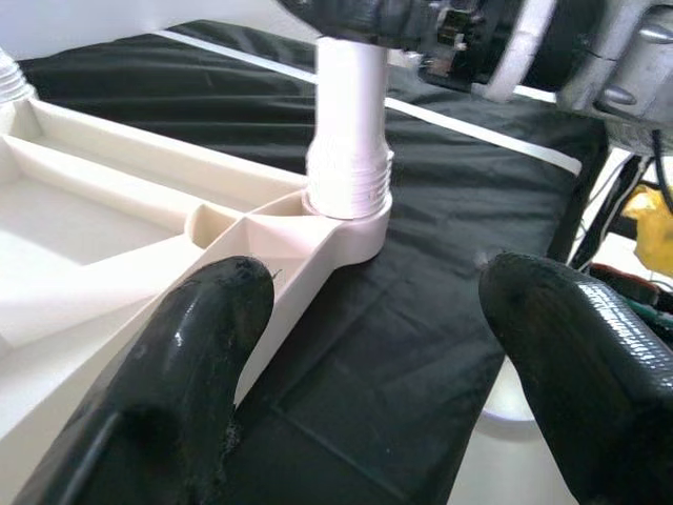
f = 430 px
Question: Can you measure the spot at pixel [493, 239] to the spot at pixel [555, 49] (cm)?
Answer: 15.2 centimeters

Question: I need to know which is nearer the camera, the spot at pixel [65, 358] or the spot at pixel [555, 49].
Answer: the spot at pixel [555, 49]

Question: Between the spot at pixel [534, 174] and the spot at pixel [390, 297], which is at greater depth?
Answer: the spot at pixel [534, 174]

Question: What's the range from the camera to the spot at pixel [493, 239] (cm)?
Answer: 30.0 centimeters

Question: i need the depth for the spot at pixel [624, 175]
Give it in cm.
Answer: 83.8 centimeters

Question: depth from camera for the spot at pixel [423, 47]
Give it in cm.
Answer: 17.4 centimeters

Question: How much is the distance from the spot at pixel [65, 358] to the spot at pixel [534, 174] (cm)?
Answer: 36.3 centimeters

